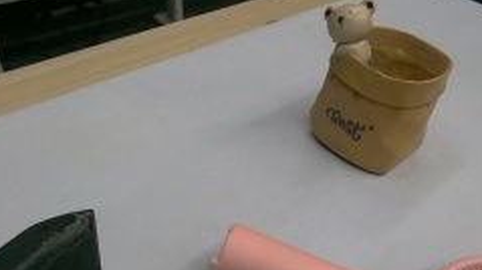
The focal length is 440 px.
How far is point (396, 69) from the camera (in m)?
0.325
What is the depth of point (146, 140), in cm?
32.2
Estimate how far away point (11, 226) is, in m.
0.254
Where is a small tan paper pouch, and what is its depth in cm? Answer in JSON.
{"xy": [380, 95], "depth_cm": 27.5}
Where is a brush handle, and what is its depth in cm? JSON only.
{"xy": [257, 262], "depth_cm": 21.7}
